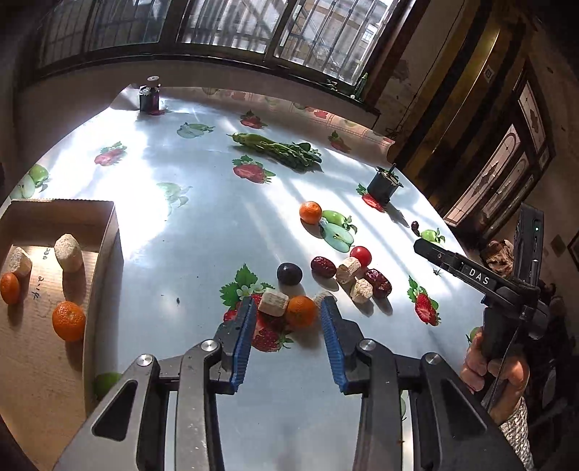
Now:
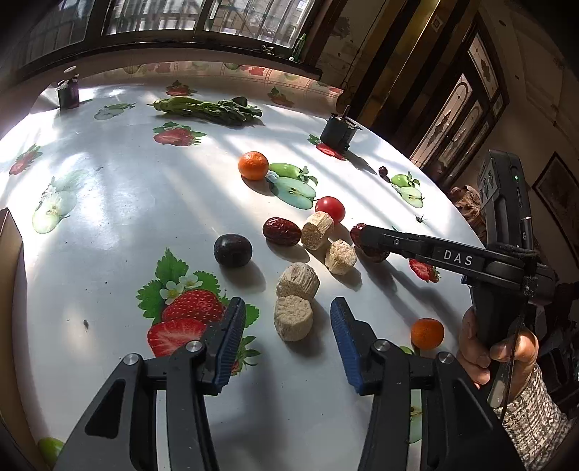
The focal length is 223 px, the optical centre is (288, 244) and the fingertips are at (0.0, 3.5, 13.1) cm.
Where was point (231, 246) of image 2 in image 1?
[289, 271]
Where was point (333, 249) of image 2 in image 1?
[357, 285]
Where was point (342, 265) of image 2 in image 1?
[362, 297]
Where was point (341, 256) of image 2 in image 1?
[362, 290]
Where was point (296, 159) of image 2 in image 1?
[344, 207]
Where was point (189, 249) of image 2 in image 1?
[259, 266]
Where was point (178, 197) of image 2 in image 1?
[252, 226]
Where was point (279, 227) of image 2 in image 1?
[322, 264]
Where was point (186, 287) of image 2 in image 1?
[255, 291]
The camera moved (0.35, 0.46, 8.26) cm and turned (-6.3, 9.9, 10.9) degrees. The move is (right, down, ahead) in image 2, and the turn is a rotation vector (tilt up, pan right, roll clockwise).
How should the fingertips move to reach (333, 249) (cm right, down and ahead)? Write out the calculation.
Match in image 1: (357, 285)
Lens distortion: too large to triangulate
Depth ≈ 18.8 cm
Right of the camera = (x - centre x) × depth / focal length = (333 - 288) × 18.8 / 223 = 3.8 cm
Down from the camera = (y - centre y) × depth / focal length = (249 - 244) × 18.8 / 223 = 0.4 cm
From the fingertips = (right, down, depth) - fingertips = (3.8, 0.4, 18.8) - (0.0, 3.5, 13.1) = (3.8, -3.1, 5.7) cm
If I closed now, would that point be between the fingertips? no
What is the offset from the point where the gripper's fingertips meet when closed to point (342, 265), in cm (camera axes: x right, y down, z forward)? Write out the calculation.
Match in image 1: (362, 297)
Lens distortion: too large to triangulate
Depth ≈ 18.4 cm
Right of the camera ≈ 4.6 cm
Down from the camera ≈ 1.8 cm
From the fingertips = (right, down, depth) - fingertips = (4.6, 1.8, 18.4) - (0.0, 3.5, 13.1) = (4.6, -1.7, 5.3) cm
If I closed now, would that point be between the fingertips? no
